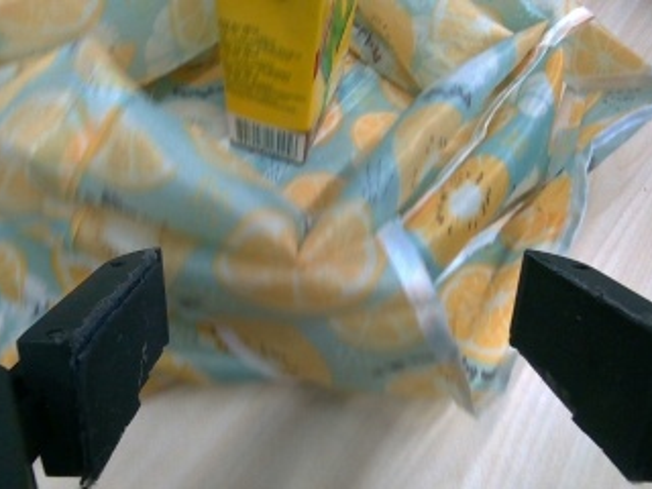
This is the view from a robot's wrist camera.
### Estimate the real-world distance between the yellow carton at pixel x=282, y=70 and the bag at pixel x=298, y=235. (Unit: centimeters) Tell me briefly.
Roughly 8.5 centimeters in a straight line.

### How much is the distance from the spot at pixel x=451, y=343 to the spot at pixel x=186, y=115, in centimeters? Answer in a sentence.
My estimate is 18.0 centimeters.

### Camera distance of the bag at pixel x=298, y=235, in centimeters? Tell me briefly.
Maybe 12.0 centimeters.

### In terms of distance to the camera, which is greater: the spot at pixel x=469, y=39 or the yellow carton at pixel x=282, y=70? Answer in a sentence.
It's the spot at pixel x=469, y=39.

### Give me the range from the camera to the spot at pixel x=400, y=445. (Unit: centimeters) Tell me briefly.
16.5 centimeters from the camera.

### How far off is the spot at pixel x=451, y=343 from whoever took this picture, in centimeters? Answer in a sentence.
I'd estimate 12.3 centimeters.

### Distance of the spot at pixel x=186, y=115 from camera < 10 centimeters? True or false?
False

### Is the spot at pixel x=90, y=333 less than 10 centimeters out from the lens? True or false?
True

